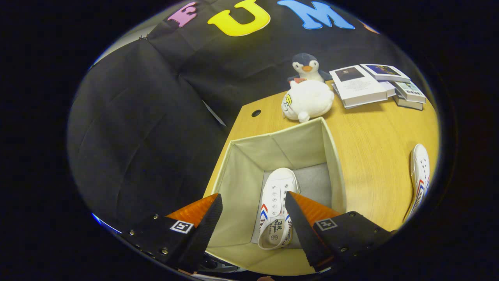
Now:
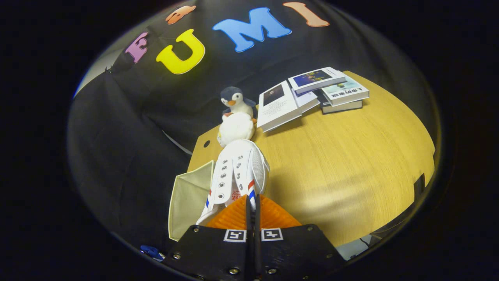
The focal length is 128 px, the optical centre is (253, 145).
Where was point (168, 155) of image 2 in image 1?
[201, 124]
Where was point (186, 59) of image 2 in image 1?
[246, 23]
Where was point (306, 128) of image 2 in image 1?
[386, 114]
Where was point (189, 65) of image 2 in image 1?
[249, 29]
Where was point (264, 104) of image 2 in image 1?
[341, 79]
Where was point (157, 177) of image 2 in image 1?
[182, 148]
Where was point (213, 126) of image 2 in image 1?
[264, 97]
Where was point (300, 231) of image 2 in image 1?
on the gripper
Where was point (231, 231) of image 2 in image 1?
on the gripper
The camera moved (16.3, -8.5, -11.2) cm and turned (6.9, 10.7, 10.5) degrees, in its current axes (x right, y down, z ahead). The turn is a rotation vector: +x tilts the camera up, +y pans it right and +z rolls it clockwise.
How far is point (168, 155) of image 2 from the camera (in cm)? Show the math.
Match in image 1: (201, 124)
Lens distortion: too large to triangulate
Depth by eye ≈ 89.2 cm
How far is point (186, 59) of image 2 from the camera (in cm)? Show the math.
Match in image 1: (246, 23)
Lens distortion: too large to triangulate
Depth by eye ≈ 49.6 cm
